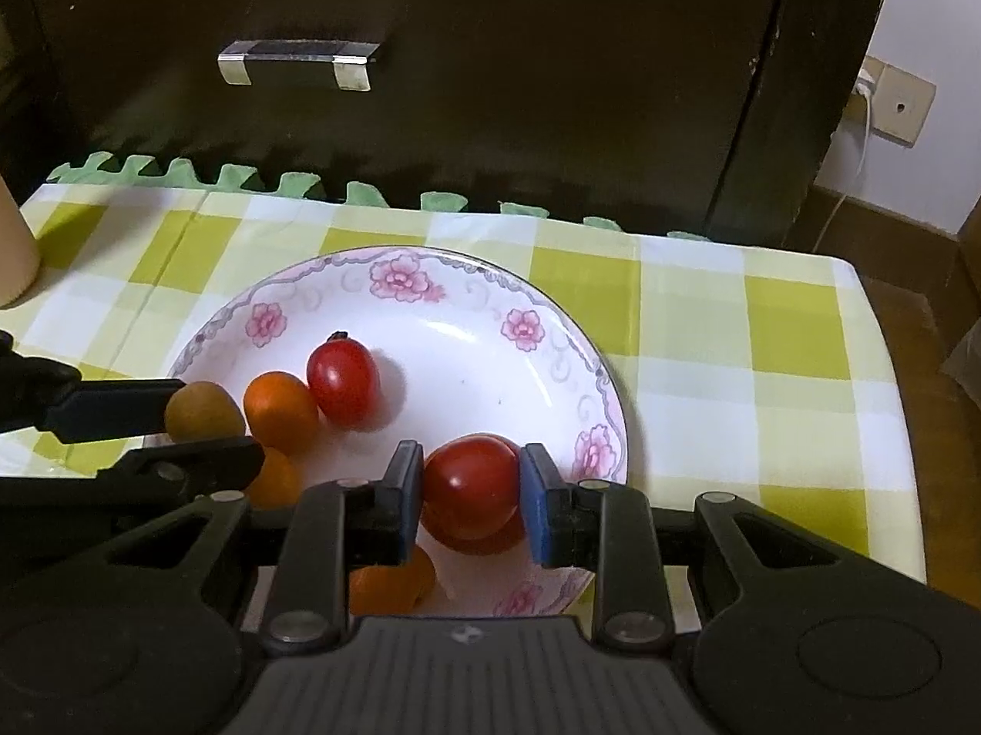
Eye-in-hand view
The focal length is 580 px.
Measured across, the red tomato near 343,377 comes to 3 centimeters.
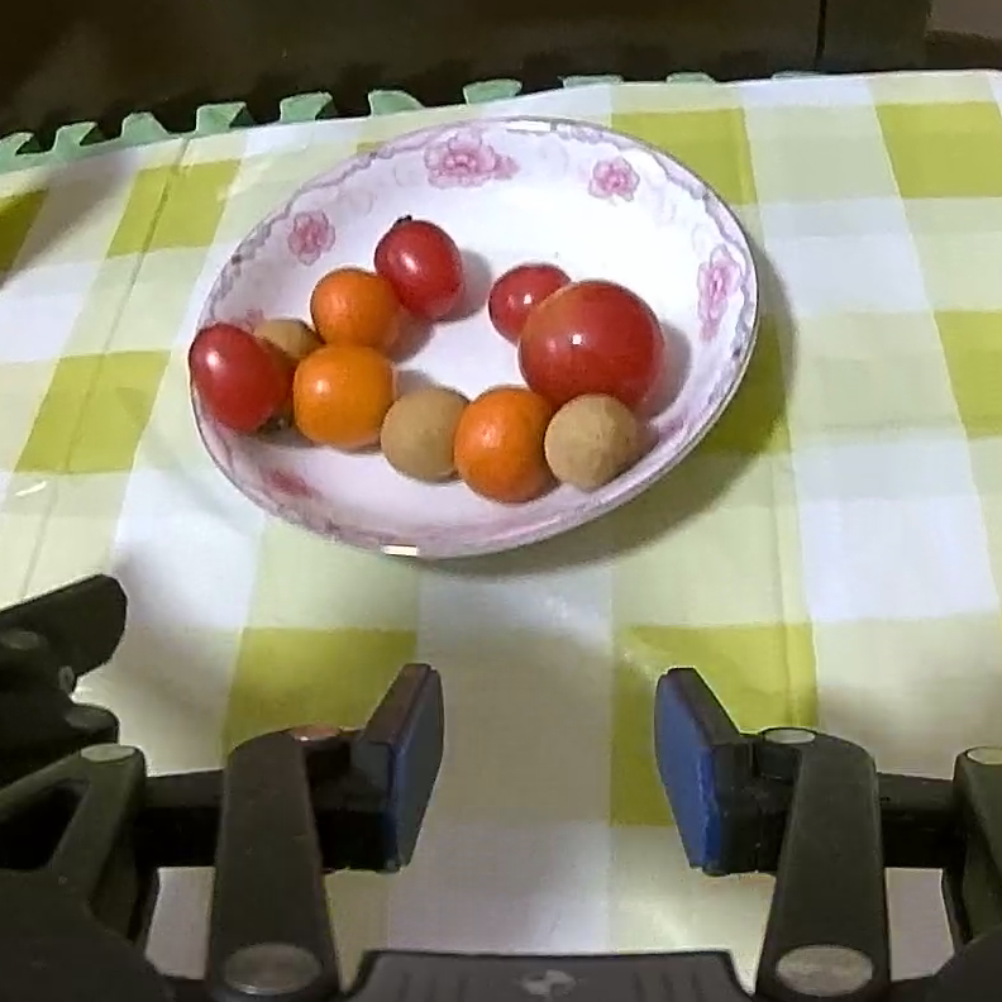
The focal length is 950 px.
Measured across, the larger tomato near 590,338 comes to 4 centimeters.
